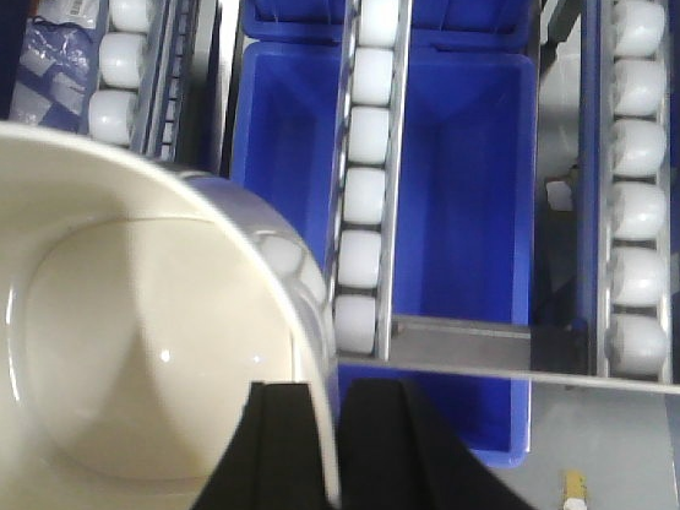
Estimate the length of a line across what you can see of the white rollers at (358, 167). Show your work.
Real size ≈ 2.8 cm
Edge pixels: (337, 166), (387, 170)
Size in the image = √((387 - 337)² + (170 - 166)²) = 50 px
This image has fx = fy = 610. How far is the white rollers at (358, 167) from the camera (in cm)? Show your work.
Distance = focal length · real size / size in the image = 610 · 2.8 / 50 = 34.2 cm
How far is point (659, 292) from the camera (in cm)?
31.5
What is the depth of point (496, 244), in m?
0.770
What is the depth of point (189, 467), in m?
0.177
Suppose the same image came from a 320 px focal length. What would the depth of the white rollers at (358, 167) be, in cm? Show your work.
Distance = focal length · real size / size in the image = 320 · 2.8 / 50 = 17.9 cm
